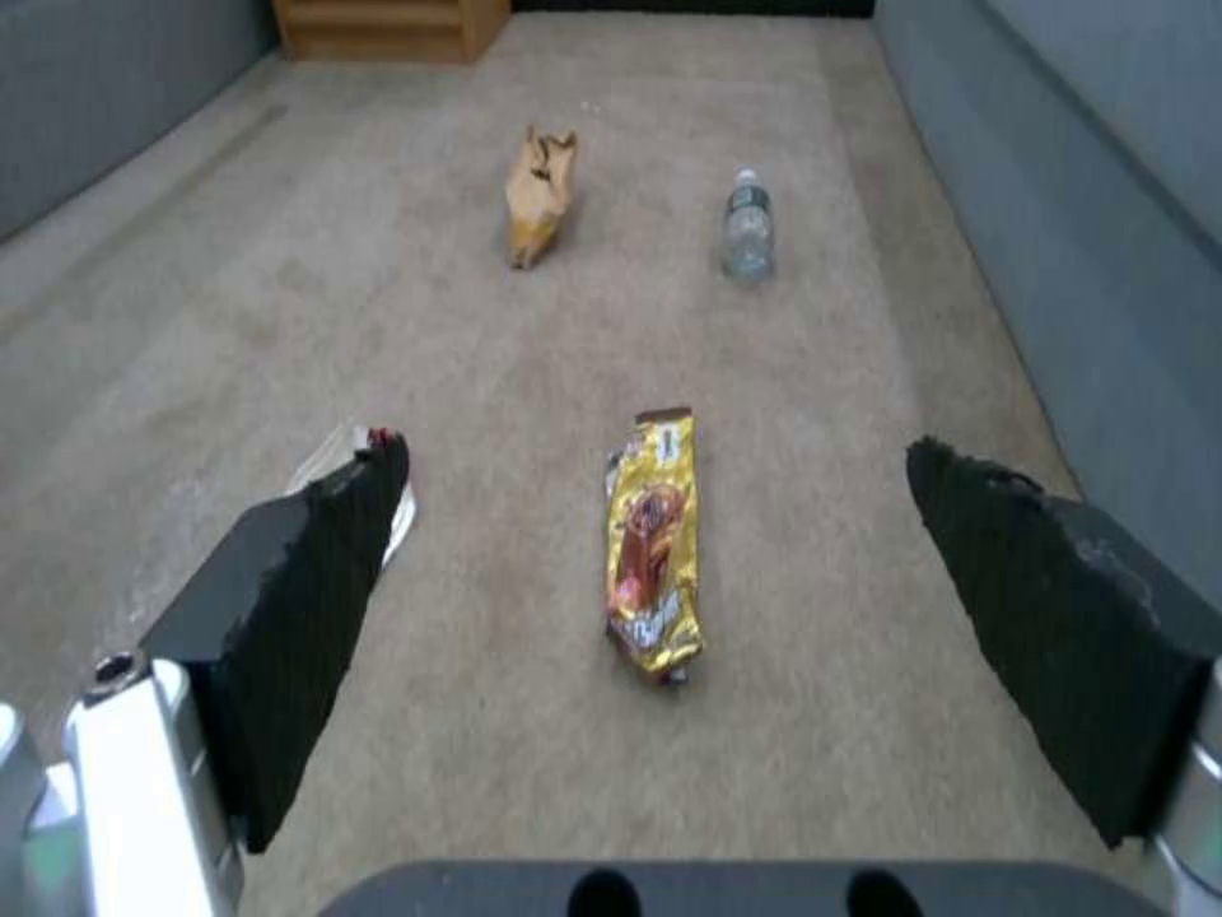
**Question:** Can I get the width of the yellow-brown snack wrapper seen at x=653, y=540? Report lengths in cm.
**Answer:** about 6.8cm

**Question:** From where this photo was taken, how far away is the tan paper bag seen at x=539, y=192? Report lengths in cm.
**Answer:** about 74.2cm

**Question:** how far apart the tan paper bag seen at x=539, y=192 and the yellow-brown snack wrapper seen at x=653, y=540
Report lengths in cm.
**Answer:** about 41.9cm

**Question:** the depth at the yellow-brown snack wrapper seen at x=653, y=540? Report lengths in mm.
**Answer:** about 459mm

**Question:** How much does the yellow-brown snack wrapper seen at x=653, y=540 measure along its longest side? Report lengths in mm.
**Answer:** about 194mm

